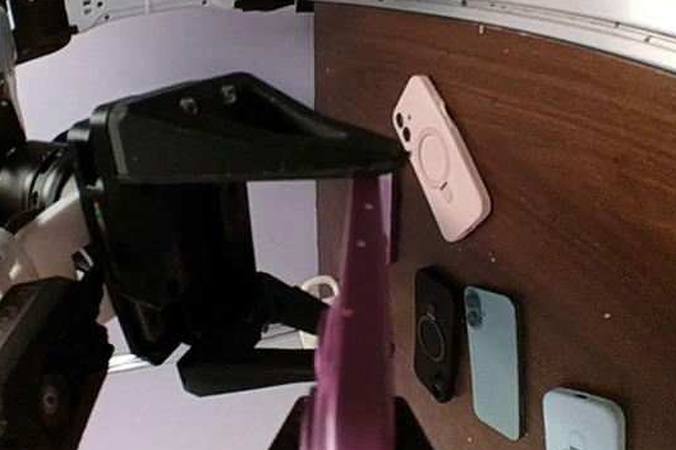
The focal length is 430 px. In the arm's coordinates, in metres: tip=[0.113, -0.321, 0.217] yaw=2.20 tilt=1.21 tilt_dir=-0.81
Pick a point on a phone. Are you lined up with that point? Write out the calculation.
Phone: at (446, 173)
Spot straight below the gripper: (351, 416)
Offset right in the picture ≈ -0.230 m, after correcting for the viewing angle (in raw pixels, the point is right of the landing spot)
Offset up in the picture ≈ -0.085 m, after correcting for the viewing angle (in raw pixels, the point is above the landing spot)
Picture right, in the arm's axes = (cos(yaw), sin(yaw)) = (cos(2.20), sin(2.20)) = (-0.589, 0.808)
Picture up, in the arm's axes = (-sin(yaw), cos(yaw)) = (-0.808, -0.589)
Move = offset right × picture right + offset up × picture up = -0.230 × (-0.589, 0.808) + (-0.085) × (-0.808, -0.589) = (0.204, -0.136) m
New position = tip + move = (0.113, -0.321) + (0.204, -0.136) = (0.317, -0.457) m
Length of the move = √(0.204² + (-0.136)²) = 0.245 m
Lined up (within 0.02 m)? 0.245 ≥ 0.02, so no
